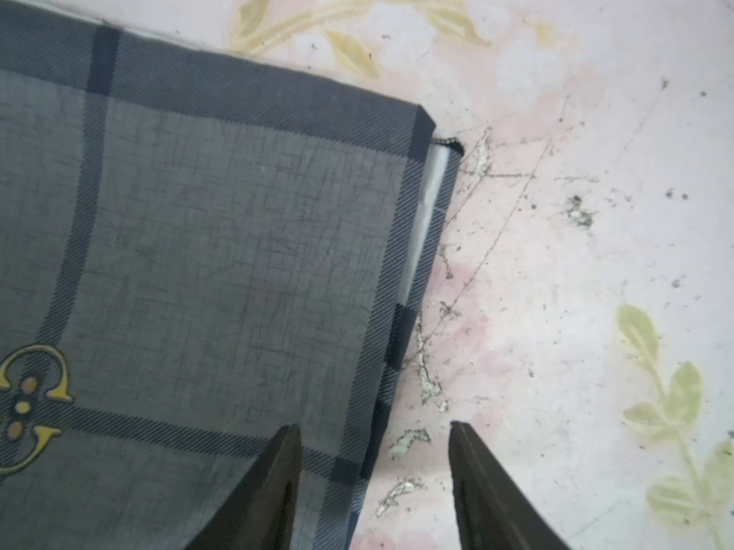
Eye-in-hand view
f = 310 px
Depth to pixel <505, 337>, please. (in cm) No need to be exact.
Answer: Around 12 cm.
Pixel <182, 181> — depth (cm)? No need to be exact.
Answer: Around 11 cm.
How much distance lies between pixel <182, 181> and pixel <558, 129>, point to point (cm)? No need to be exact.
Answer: Around 14 cm.
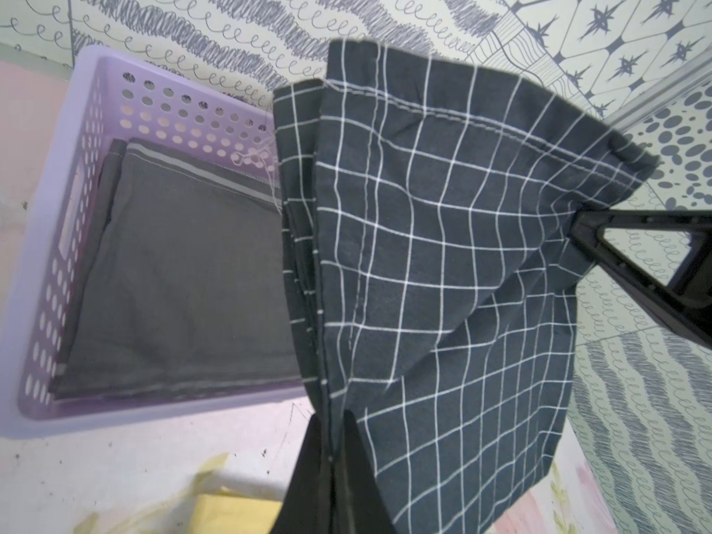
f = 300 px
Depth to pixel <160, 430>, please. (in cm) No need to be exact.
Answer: Around 21 cm.
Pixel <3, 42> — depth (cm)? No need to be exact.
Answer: Around 25 cm.
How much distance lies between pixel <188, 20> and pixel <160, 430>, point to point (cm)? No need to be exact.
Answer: Around 34 cm.
